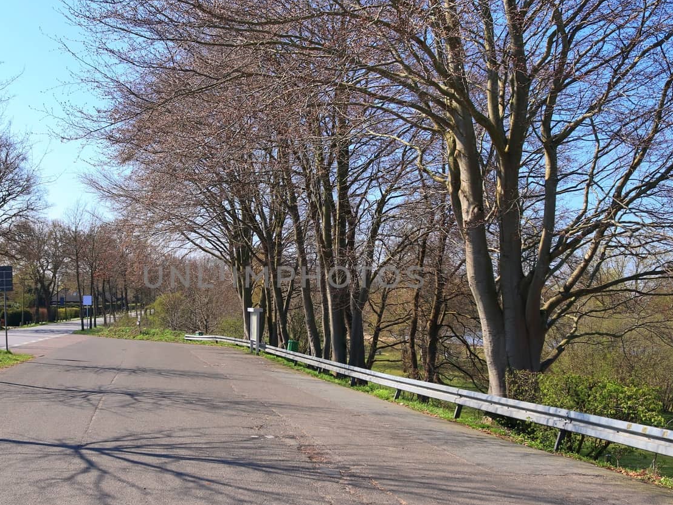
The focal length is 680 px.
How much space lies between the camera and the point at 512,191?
12.8 m

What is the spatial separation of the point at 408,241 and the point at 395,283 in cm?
403

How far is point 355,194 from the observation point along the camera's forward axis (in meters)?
21.2

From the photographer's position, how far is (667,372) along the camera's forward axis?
91.5 feet

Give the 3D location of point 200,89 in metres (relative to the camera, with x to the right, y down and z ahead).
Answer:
(-2.27, -2.71, 11.34)

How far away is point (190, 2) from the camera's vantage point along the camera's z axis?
10121mm

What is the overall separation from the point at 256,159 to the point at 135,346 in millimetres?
16563

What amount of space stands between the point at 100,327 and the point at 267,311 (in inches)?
991

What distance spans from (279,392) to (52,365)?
869 centimetres

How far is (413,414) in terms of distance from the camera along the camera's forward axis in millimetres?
12771

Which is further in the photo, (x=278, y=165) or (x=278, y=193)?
(x=278, y=193)

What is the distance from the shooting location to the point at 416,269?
24393 millimetres

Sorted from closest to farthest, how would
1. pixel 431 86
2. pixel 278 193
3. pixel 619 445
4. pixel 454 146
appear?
1. pixel 619 445
2. pixel 431 86
3. pixel 454 146
4. pixel 278 193

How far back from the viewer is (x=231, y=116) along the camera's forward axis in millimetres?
11854

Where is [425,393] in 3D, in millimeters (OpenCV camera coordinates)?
(1753, 2814, 13683)

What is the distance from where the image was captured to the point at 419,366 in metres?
31.6

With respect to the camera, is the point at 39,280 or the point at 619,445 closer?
the point at 619,445

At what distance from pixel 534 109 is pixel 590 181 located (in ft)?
11.0

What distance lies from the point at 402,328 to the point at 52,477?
26625 mm

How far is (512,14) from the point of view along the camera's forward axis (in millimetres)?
10955

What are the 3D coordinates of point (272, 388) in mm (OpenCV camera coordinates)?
(-1492, 3170, 15776)

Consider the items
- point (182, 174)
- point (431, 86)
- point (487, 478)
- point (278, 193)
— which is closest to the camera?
point (487, 478)

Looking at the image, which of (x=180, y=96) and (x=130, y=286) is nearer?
(x=180, y=96)
